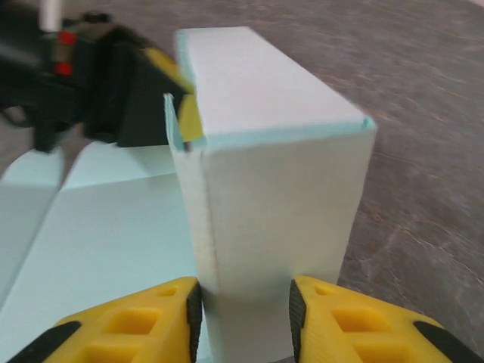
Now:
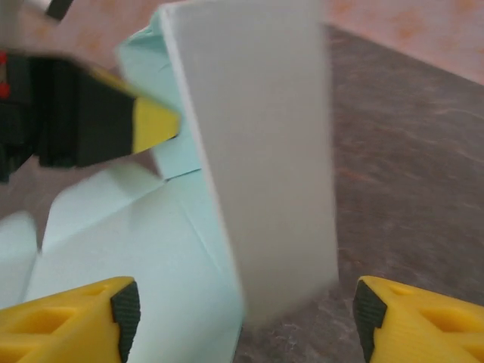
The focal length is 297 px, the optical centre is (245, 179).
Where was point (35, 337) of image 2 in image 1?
on the gripper
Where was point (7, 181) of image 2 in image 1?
moved
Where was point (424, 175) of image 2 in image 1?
[455, 118]
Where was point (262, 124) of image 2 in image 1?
moved
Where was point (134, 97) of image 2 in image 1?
moved
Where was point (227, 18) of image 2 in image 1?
moved
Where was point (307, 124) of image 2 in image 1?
moved
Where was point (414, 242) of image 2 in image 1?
[444, 194]
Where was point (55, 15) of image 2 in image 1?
moved
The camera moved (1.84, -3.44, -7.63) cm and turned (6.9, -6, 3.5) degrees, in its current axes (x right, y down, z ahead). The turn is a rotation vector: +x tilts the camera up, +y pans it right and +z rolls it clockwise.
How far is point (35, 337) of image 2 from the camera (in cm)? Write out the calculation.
In image 1: it moves with the camera, so can't triangulate
Depth ~ 5.8 cm
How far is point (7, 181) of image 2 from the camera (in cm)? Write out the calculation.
In image 1: it moved, so can't triangulate
Depth ~ 15.2 cm
